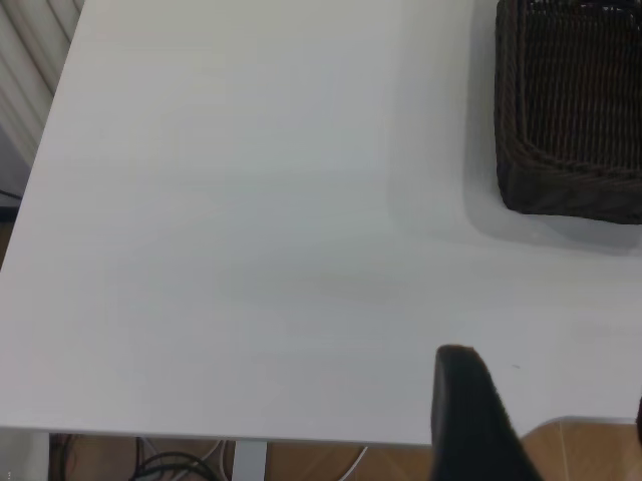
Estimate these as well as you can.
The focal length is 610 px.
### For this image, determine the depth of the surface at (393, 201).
21.3 in.

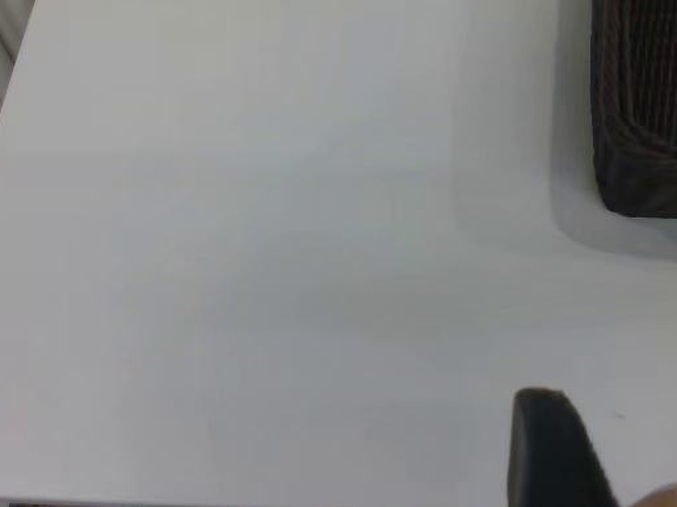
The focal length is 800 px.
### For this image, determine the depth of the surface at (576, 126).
22.2 in.

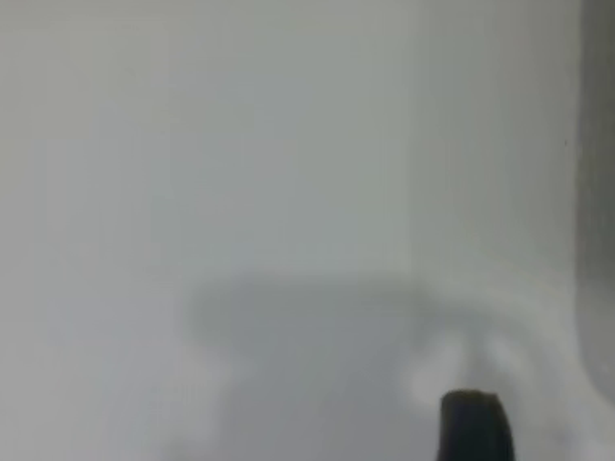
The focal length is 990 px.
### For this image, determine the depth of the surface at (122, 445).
16.3 in.

